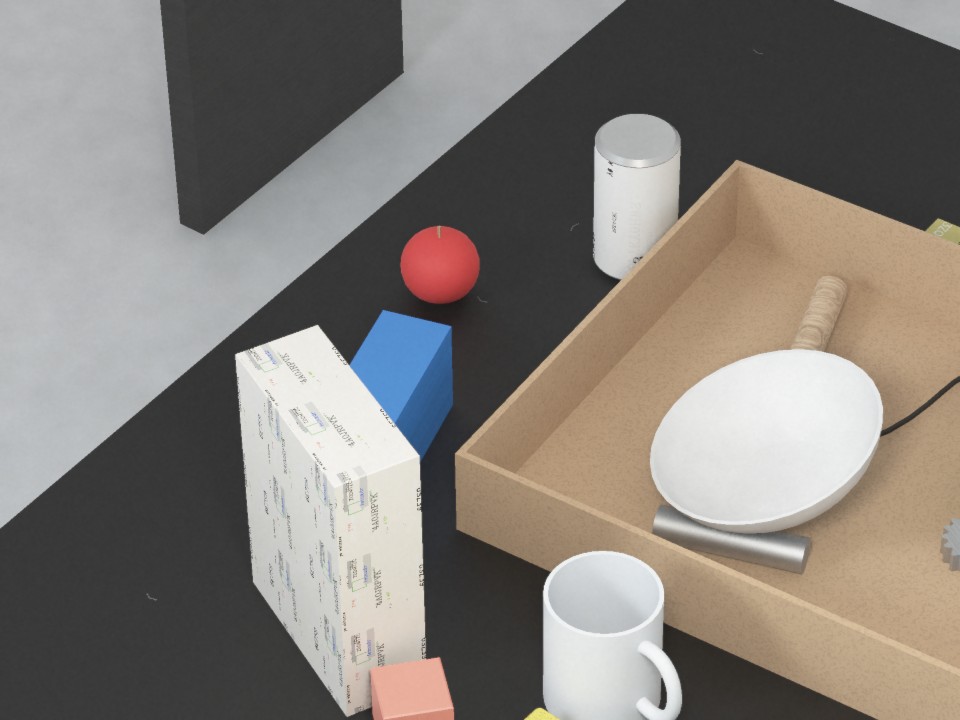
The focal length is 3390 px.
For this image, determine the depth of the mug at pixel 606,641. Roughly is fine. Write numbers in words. two hundred twenty-four centimetres
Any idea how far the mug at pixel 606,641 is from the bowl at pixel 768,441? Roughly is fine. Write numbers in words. twenty-eight centimetres
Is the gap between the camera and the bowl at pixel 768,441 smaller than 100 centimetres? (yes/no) no
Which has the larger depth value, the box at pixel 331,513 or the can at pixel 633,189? the can
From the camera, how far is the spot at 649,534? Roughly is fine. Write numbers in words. two hundred thirty-five centimetres
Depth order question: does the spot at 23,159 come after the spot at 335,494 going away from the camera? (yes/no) yes
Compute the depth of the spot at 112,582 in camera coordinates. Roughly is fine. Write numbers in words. two hundred forty-two centimetres
